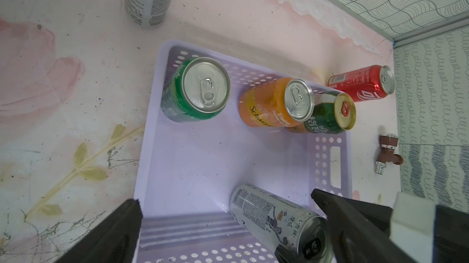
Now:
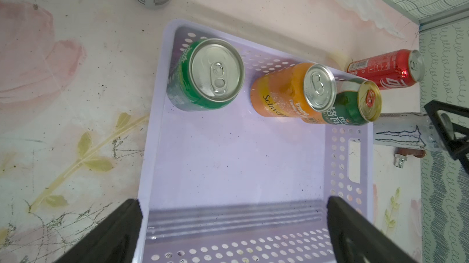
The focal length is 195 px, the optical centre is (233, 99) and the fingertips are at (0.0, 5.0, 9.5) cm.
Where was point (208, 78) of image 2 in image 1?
[199, 92]
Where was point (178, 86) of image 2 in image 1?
[171, 99]
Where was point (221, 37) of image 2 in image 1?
[211, 55]
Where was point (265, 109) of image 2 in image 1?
[252, 119]
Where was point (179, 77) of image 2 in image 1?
[173, 91]
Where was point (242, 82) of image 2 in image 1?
[229, 95]
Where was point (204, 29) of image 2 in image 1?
[196, 48]
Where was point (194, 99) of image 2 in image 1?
[186, 110]
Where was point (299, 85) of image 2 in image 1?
[281, 97]
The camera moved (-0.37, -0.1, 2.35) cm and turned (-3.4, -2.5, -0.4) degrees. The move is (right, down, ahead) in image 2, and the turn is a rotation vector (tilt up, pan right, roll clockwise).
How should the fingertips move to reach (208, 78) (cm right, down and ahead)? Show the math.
In image 1: (199, 92)
Lens distortion: small
Without the rotation = (199, 92) rotated by (3.4, 2.5, 0.4) degrees = (208, 80)
Shift in y = 80 - 78 = 2 px, too small to triangulate
Depth by eye: about 17.4 cm
Right of the camera: about -2.2 cm
Down from the camera: about -1.7 cm
Offset = (right, down, depth) - fingertips = (-2.2, -1.7, 17.4) - (0.0, 5.0, 9.5) = (-2.2, -6.7, 7.9) cm
Would closing now pinch that exact spot? no
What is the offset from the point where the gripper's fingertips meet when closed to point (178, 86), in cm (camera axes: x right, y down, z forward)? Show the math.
In image 1: (171, 99)
Lens distortion: small
Without the rotation = (171, 99) rotated by (3.4, 2.5, 0.4) degrees = (180, 87)
Shift in x = 180 - 178 = 2 px, too small to triangulate
Depth by eye: about 18.7 cm
Right of the camera = (x - centre x) * depth / focal length = (178 - 233) * 18.7 / 195 = -5.3 cm
Down from the camera = (y - centre y) * depth / focal length = (86 - 99) * 18.7 / 195 = -1.2 cm
Offset = (right, down, depth) - fingertips = (-5.3, -1.2, 18.7) - (0.0, 5.0, 9.5) = (-5.3, -6.2, 9.2) cm
Would closing now pinch that exact spot? no
